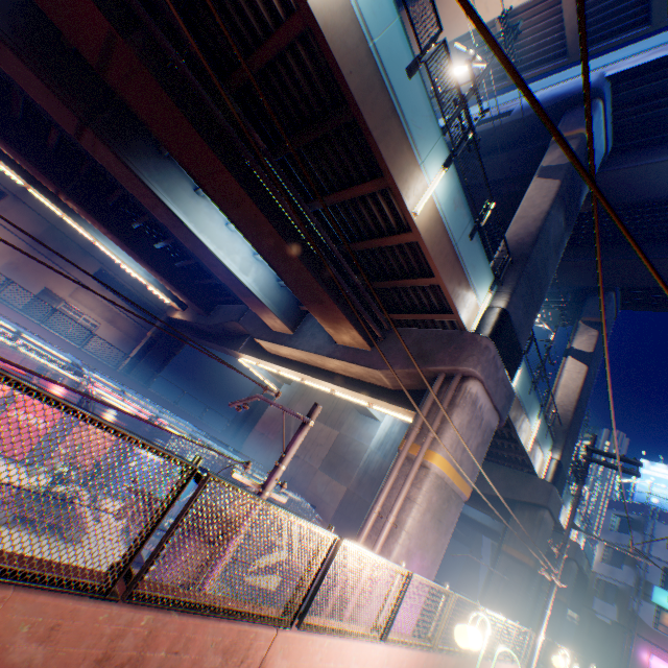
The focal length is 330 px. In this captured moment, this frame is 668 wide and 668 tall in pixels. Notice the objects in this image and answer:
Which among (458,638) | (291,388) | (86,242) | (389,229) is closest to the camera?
(458,638)

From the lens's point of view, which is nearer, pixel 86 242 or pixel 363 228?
pixel 363 228

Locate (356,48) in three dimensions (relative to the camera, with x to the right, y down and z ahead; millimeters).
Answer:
(462, -5879, 6879)

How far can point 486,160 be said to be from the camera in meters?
20.6

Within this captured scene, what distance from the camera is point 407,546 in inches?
366

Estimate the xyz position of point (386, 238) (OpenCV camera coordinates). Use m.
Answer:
(1.56, -2.83, 9.88)

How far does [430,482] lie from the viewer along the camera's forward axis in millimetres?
9836

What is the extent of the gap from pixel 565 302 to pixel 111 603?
965 inches

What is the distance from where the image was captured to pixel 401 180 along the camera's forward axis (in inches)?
327

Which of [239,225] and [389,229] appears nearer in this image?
[389,229]

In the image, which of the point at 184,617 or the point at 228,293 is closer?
the point at 184,617

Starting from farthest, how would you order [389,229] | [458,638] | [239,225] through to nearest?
1. [239,225]
2. [389,229]
3. [458,638]

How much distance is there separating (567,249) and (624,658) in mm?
31420

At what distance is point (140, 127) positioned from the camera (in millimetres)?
11977

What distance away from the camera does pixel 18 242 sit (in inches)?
1320

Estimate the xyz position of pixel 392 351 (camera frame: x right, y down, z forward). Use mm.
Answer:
(2266, 662, 12836)

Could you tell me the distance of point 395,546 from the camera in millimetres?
9164

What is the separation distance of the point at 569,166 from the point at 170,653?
19.9 metres

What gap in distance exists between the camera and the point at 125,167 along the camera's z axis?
12.1 m

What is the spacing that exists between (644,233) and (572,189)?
1106 centimetres

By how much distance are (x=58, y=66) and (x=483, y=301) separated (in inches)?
620

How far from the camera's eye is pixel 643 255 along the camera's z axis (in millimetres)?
2275

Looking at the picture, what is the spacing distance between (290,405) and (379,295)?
1956 cm
